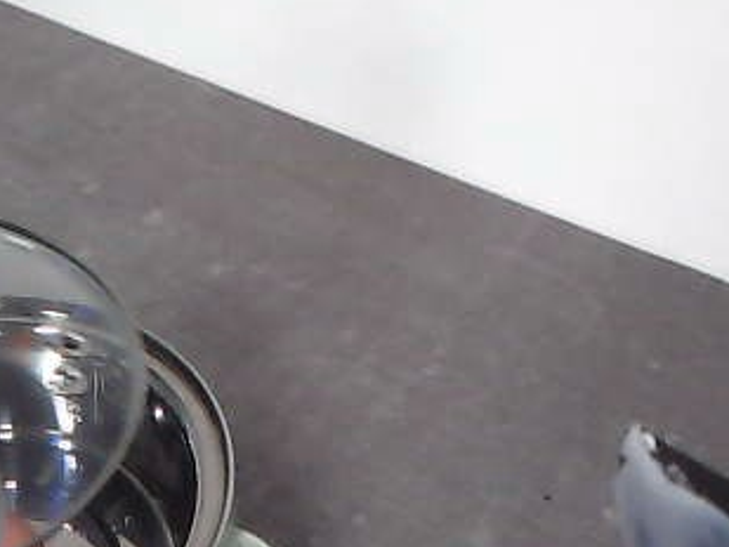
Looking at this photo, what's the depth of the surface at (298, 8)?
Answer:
35.7 inches
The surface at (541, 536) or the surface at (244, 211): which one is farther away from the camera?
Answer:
The surface at (244, 211)
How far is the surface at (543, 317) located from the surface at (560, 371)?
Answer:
2.2 inches
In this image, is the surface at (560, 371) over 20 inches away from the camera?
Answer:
Yes
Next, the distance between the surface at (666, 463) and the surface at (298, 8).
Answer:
32.6 inches
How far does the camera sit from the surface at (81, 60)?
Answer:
39.8 inches
